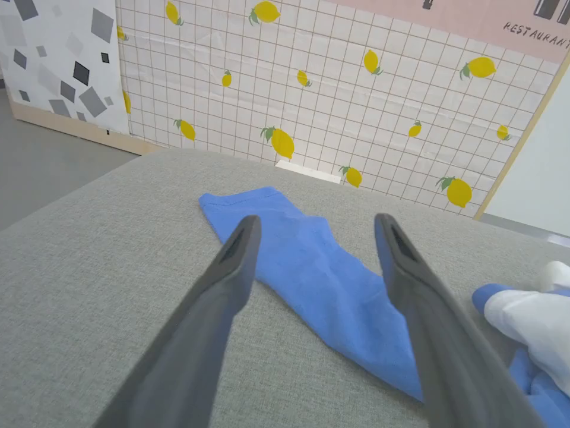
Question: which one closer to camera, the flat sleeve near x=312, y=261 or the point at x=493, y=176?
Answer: The flat sleeve near x=312, y=261

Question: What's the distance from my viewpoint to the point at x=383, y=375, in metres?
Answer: 0.201 metres

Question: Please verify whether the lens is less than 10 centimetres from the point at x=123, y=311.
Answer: No

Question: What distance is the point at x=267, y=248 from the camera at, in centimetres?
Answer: 28.4 centimetres

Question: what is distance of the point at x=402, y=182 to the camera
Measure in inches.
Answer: 36.5 inches

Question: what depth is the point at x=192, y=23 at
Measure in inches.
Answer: 33.1 inches

